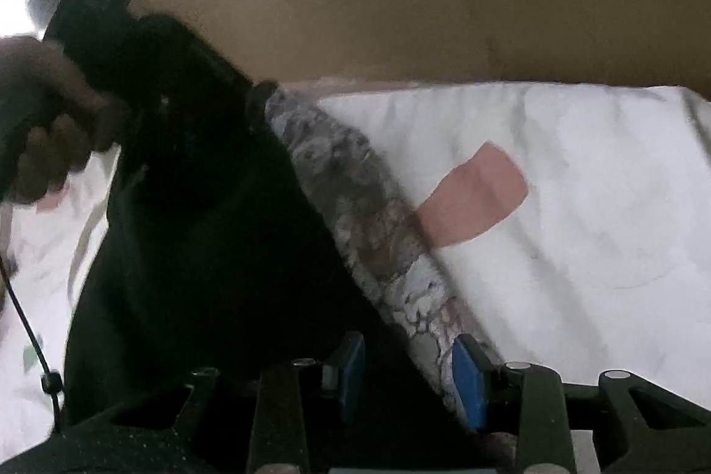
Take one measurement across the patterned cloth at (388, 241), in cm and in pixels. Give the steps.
Physical size ≈ 4.6 cm
Edge pixels: (346, 266), (419, 224)
Size in the image = √((419 − 346)² + (266 − 224)²) = 84 px
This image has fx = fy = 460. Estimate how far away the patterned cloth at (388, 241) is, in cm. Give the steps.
Depth = focal length × physical size ÷ size in the image = 460 × 4.6 ÷ 84 = 25.2 cm
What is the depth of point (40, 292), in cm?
40.9
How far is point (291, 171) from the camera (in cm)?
29.1
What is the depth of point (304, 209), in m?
0.265
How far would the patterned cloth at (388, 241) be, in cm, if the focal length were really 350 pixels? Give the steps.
Depth = focal length × physical size ÷ size in the image = 350 × 4.6 ÷ 84 = 19.2 cm
